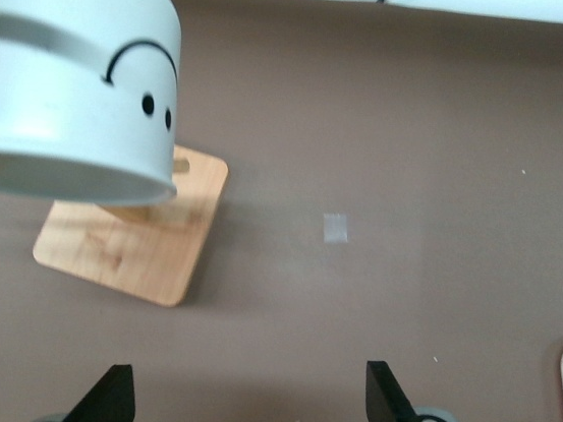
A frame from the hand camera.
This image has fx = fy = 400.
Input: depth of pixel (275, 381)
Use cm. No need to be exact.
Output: about 37 centimeters
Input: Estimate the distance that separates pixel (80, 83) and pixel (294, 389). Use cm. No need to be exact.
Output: about 33 centimeters
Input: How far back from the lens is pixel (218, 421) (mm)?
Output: about 360 millimeters
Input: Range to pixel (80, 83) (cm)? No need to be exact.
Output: about 13 centimeters
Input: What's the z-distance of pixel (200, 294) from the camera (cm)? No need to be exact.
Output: about 39 centimeters
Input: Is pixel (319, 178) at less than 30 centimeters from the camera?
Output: nope
